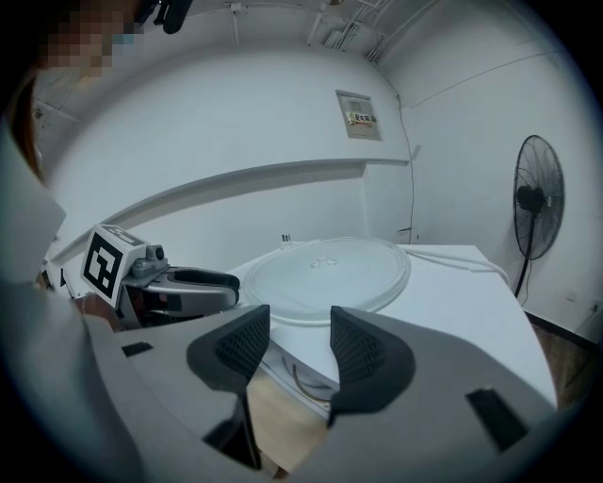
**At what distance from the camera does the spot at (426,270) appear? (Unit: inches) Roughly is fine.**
6 inches

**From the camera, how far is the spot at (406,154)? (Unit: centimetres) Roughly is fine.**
128 centimetres

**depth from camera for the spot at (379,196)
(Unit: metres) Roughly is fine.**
1.33 metres

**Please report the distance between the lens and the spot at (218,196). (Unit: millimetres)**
1057 millimetres

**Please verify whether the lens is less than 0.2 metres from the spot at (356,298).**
Yes

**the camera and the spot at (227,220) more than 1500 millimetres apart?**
No

